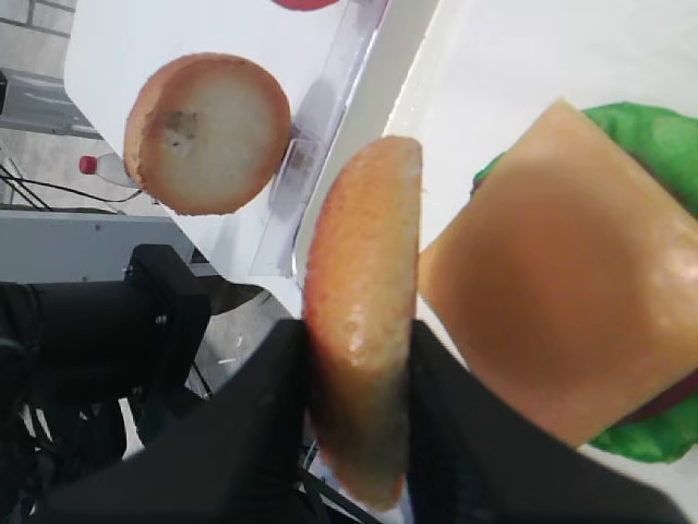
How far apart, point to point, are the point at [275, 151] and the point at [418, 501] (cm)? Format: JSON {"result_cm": 26.3}
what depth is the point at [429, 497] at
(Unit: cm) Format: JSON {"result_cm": 8.5}
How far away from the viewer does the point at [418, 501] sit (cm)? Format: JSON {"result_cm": 9.8}
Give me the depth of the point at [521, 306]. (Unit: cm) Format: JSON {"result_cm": 17.3}
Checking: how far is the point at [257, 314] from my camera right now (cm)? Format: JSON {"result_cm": 200.0}
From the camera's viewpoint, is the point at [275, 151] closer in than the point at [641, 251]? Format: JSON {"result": false}
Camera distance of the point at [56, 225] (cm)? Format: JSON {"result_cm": 88.7}
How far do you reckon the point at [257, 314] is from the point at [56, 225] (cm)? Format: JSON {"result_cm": 116.0}
